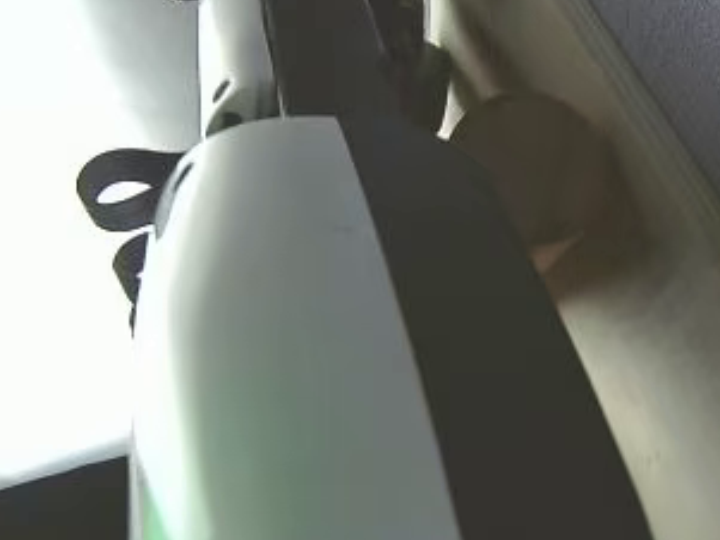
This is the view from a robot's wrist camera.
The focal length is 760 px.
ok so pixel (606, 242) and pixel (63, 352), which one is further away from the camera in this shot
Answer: Pixel (63, 352)
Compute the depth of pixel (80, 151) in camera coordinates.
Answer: 330mm
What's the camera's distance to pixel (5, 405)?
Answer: 484mm
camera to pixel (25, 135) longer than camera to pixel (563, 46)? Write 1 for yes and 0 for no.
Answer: 1
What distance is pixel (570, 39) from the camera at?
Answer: 120mm
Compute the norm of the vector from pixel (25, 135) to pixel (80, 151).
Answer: 21mm
